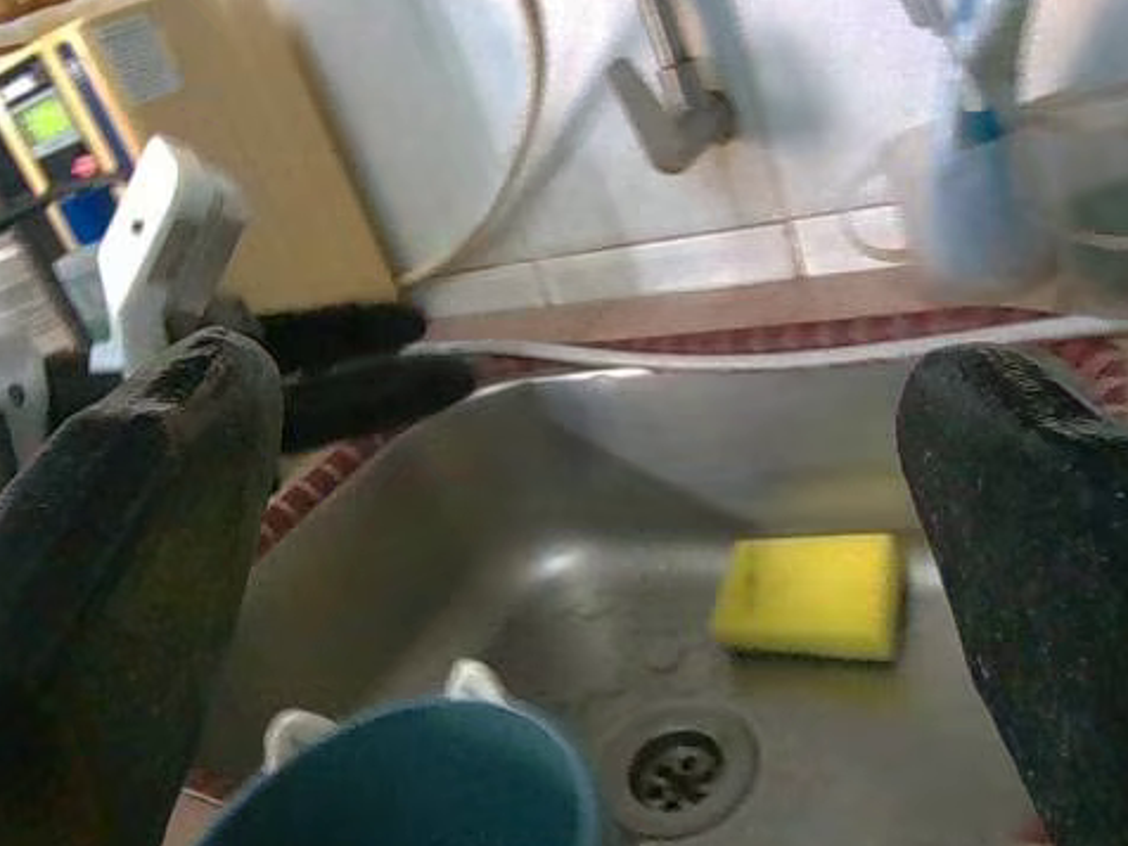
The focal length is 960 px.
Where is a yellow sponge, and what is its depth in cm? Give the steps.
Location: (797, 593)
Endpoints: (721, 597), (901, 597)
Size in pixels = 901 − 721 = 180 px
Actual size ≈ 9.8 cm
Depth = focal length × actual size ÷ size in pixels = 960 × 9.8 ÷ 180 = 52.3 cm
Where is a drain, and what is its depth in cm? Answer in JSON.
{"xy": [676, 764], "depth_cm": 49.9}
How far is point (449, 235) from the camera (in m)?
0.727
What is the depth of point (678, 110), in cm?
52.1
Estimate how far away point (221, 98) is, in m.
0.629
